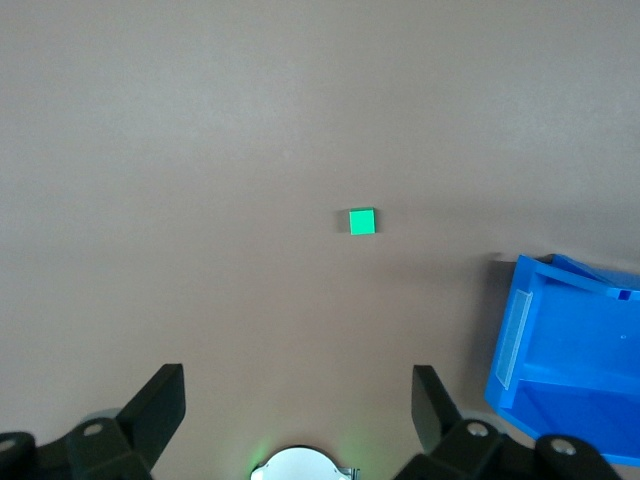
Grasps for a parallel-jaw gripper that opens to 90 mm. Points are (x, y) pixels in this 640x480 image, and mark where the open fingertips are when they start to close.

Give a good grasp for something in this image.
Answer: [[343, 221], [379, 218]]

